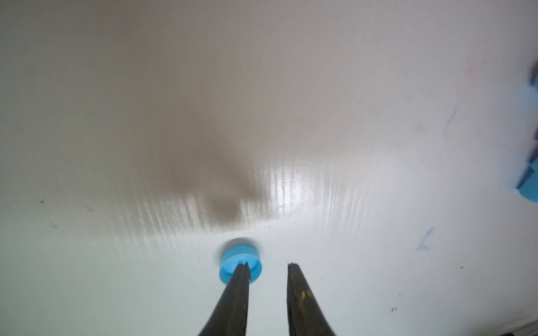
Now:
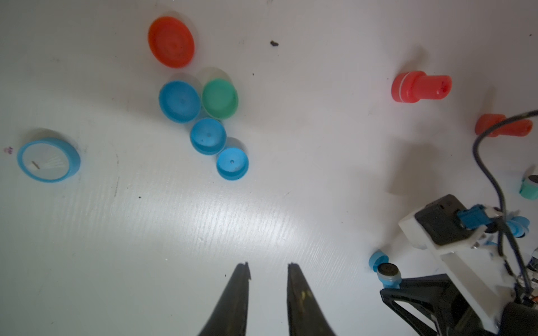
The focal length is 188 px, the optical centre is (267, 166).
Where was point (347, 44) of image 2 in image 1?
out of view
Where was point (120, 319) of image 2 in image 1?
out of view
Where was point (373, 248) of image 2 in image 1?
[214, 246]
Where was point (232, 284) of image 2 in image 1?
on the gripper
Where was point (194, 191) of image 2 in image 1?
out of view
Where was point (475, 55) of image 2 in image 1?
out of view
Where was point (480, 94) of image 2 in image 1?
out of view
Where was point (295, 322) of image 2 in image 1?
on the gripper
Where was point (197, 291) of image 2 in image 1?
out of view
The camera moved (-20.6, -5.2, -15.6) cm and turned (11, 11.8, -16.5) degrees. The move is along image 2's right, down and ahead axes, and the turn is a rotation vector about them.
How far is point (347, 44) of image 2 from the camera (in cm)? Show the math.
In image 1: out of view, so can't triangulate
Depth by eye ≈ 15.8 cm
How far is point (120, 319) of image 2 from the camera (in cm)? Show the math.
In image 1: out of view, so can't triangulate
Depth by eye ≈ 16.9 cm
